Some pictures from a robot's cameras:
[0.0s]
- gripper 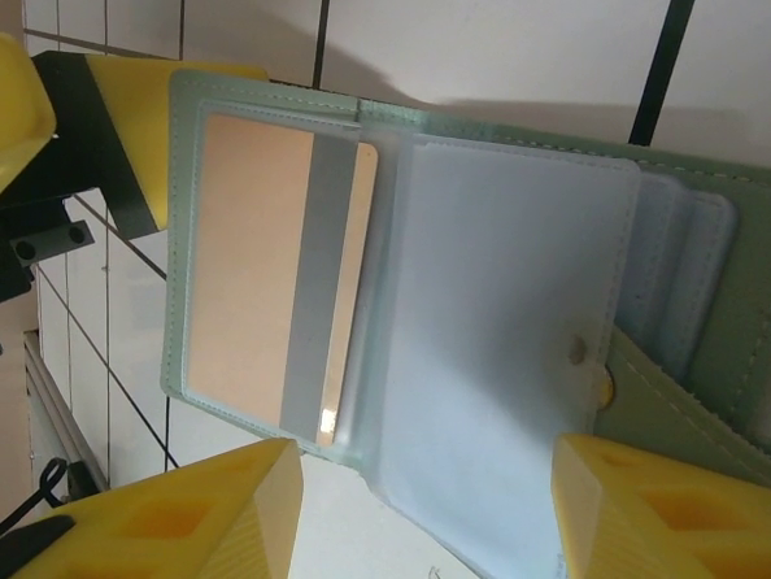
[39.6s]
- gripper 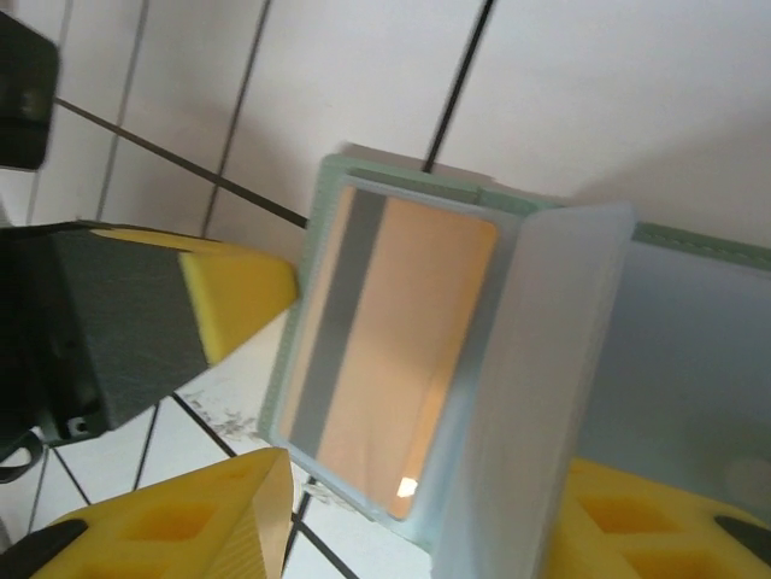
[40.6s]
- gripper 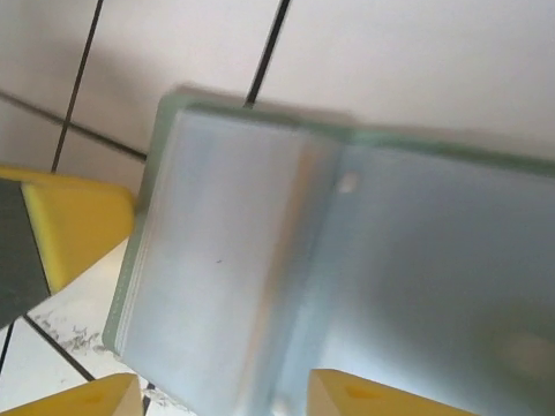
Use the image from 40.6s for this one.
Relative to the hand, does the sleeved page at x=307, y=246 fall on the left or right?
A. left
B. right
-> B.
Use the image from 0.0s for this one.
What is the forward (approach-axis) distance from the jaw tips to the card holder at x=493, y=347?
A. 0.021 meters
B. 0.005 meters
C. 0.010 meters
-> A.
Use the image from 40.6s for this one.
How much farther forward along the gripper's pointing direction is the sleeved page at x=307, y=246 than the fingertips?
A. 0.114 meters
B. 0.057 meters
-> B.
